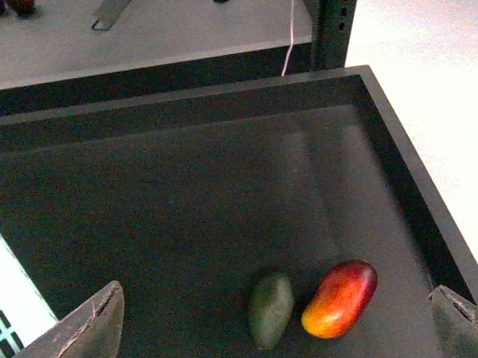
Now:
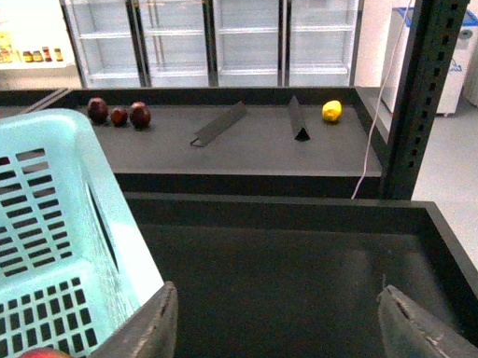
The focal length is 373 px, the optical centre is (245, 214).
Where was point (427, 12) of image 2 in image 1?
out of view
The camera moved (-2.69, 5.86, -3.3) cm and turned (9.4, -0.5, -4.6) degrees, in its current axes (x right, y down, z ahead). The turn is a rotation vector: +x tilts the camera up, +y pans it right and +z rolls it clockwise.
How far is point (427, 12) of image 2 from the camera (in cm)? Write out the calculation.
Match in image 1: out of view, so can't triangulate
Estimated depth ≈ 59.5 cm
